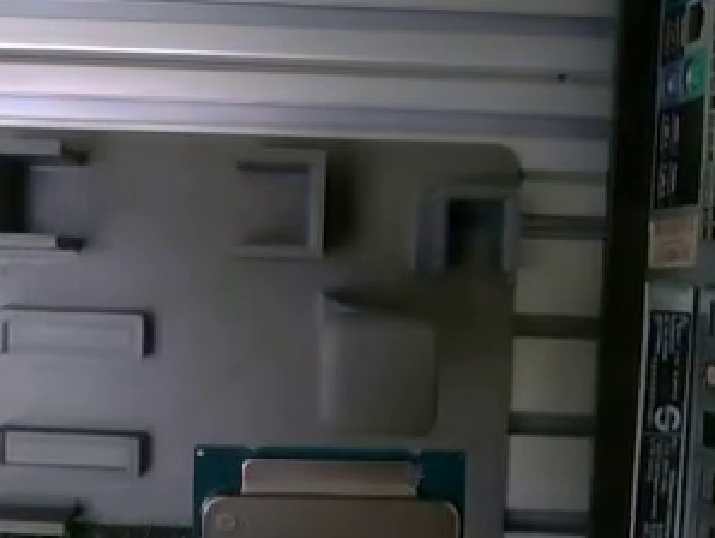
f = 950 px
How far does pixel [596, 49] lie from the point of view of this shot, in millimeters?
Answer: 388 mm.
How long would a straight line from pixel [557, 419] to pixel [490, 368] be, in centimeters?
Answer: Just about 3.5 cm.
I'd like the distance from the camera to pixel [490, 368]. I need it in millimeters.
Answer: Its depth is about 382 mm.
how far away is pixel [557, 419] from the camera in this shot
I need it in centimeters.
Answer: The depth is 38.9 cm.
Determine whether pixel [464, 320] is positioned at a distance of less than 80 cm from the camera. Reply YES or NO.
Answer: YES
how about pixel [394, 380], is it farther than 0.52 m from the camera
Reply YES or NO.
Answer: NO
